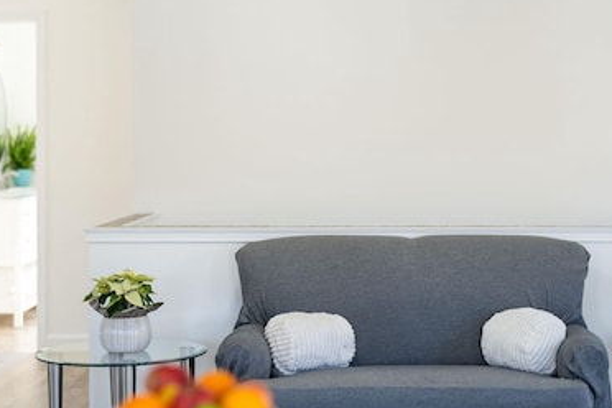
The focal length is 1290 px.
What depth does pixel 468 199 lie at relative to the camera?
20.7 feet

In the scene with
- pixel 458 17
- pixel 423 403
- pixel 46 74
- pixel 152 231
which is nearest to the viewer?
pixel 423 403

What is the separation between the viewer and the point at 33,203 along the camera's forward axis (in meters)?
9.14

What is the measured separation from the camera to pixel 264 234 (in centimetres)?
514

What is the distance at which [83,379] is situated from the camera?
22.3ft

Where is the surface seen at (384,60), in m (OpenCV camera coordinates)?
(0.38, -0.70, 6.32)

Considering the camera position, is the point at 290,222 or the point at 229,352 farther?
the point at 290,222

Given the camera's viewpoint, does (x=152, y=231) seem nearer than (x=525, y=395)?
No

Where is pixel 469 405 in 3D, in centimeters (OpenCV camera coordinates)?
(53, 66, 420)

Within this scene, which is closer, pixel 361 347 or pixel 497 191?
pixel 361 347

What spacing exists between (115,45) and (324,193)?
5.74 ft

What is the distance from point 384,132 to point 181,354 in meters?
2.20

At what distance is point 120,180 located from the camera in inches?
291

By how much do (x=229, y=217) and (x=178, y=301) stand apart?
1232 millimetres

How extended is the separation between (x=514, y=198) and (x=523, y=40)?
0.76m

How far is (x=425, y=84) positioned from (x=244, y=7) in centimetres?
96

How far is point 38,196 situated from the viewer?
24.3ft

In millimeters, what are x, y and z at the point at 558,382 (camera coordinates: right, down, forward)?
(833, 589, 4248)

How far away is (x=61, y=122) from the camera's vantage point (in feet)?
24.4

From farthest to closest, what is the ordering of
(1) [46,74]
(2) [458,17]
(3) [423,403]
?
(1) [46,74] > (2) [458,17] > (3) [423,403]

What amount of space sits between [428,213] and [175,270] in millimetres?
1641

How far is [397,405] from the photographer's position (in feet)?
13.8

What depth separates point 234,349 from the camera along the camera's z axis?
14.4 ft
